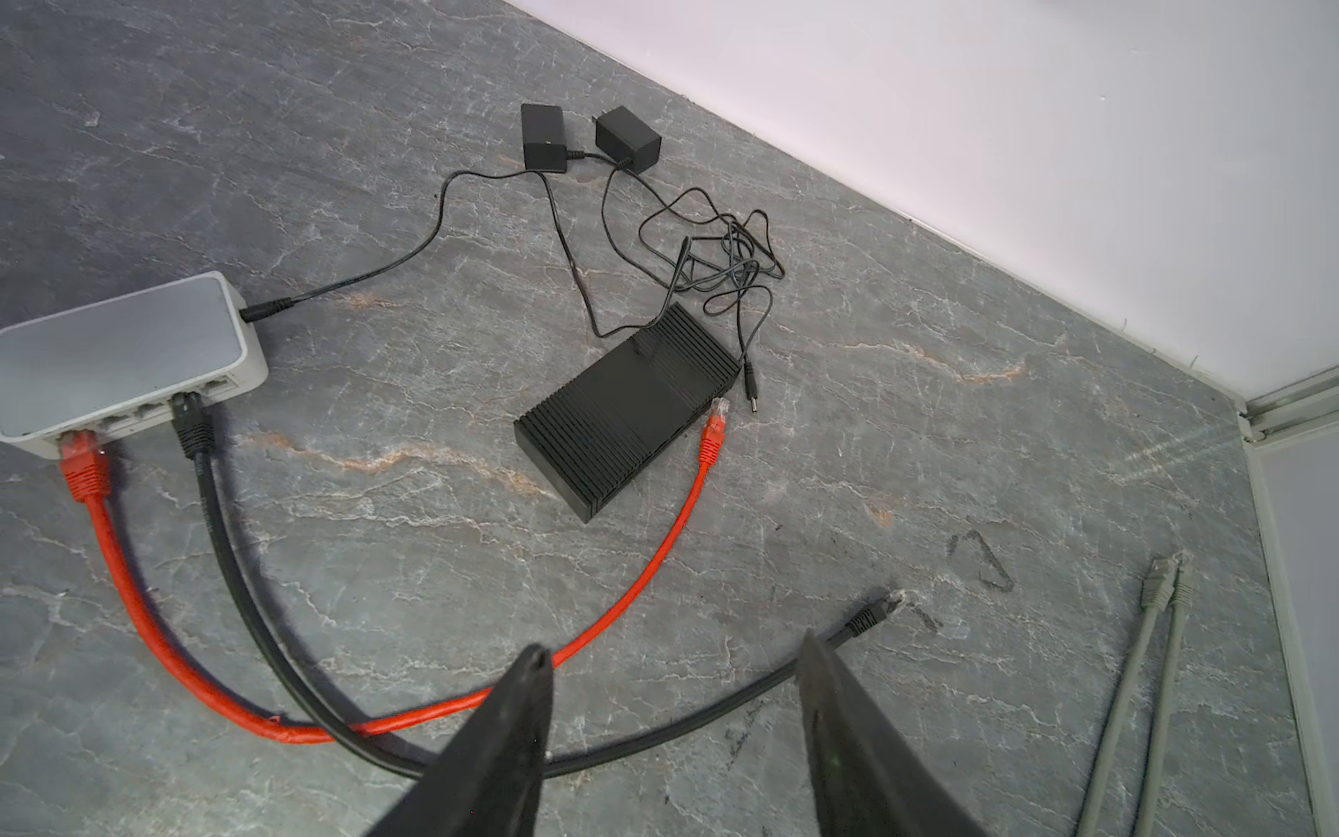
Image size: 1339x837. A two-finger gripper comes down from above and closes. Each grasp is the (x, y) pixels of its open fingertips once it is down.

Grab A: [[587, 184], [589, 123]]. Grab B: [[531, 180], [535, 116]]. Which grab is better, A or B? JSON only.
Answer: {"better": "B", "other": "blocked"}

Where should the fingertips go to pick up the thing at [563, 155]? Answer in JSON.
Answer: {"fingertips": [[515, 148], [572, 147]]}

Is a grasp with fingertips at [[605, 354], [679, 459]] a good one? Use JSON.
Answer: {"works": true}

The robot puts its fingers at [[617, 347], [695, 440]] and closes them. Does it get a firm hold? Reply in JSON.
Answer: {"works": true}

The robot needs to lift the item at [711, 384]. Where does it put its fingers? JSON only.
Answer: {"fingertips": [[557, 386], [653, 486]]}

